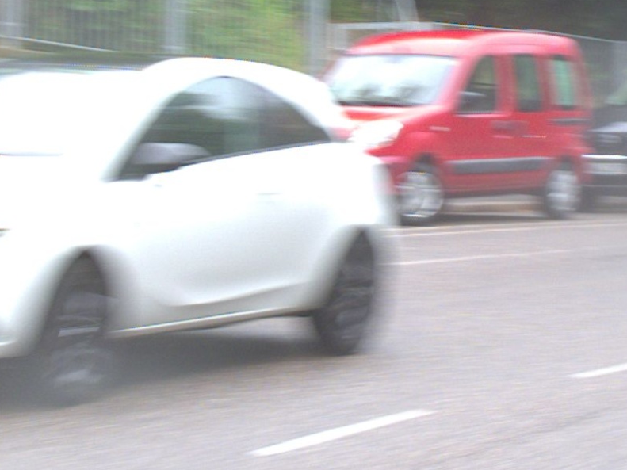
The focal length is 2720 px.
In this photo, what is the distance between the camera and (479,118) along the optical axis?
2423 cm

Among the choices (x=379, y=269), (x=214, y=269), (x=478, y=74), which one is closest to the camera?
(x=214, y=269)

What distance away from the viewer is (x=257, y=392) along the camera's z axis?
11.7 meters

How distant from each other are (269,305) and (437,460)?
8.85 feet

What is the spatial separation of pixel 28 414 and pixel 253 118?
234 cm

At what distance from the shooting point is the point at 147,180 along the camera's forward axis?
462 inches

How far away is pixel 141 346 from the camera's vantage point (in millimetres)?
11607

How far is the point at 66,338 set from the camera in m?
11.3

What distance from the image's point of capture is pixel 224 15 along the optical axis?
93.9ft

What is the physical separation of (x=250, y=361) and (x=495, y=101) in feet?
40.7

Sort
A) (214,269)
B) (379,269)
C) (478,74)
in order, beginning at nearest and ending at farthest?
(214,269) → (379,269) → (478,74)

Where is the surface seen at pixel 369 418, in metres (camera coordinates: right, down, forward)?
(0.23, 0.73, 10.93)

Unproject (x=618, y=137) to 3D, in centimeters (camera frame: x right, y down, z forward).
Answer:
(297, -94, 2646)

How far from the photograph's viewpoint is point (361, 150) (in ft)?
43.8

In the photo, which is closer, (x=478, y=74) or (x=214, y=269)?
(x=214, y=269)

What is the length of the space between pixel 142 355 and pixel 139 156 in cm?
87

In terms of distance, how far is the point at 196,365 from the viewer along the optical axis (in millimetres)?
12469

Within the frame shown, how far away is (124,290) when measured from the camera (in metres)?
11.6

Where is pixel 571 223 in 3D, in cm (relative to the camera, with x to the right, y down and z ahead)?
(218, -9, 2292)

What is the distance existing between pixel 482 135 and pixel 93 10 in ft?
15.5

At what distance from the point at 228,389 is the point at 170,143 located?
1.11 metres
